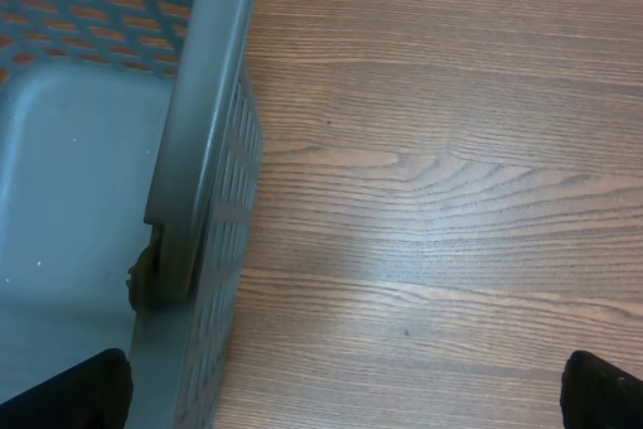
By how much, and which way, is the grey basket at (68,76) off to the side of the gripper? 260 millimetres left
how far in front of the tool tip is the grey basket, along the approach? 338 millimetres
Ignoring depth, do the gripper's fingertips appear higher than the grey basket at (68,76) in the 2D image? no
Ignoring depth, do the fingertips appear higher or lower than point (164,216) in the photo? lower
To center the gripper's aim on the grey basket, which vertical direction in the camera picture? up
